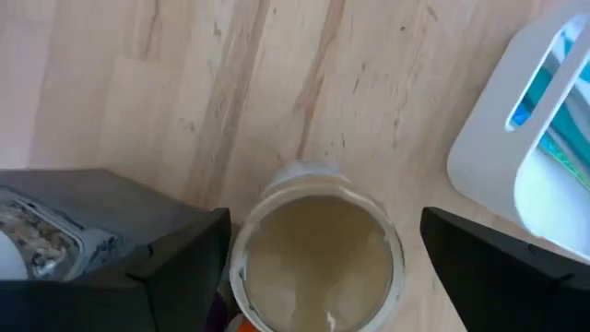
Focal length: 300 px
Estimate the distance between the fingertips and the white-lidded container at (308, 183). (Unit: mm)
21 mm
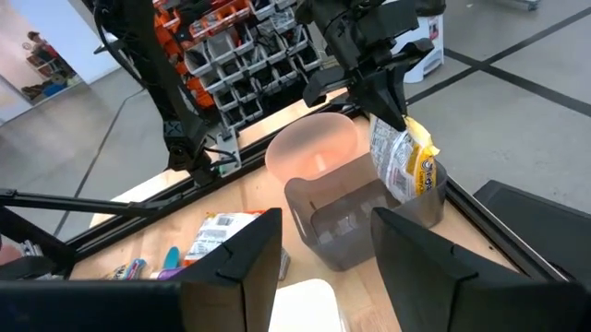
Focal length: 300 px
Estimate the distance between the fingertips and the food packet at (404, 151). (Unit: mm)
276 mm
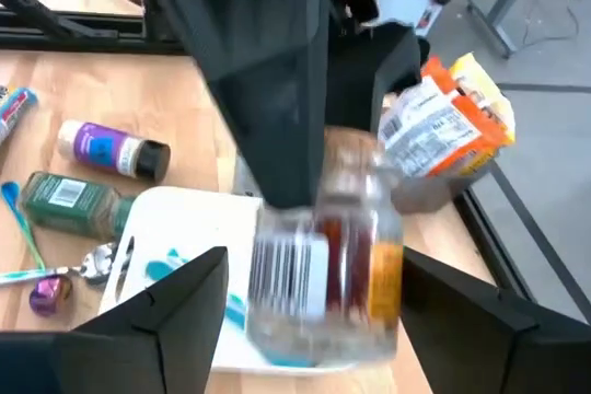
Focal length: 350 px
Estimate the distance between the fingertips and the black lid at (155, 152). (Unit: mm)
309 mm
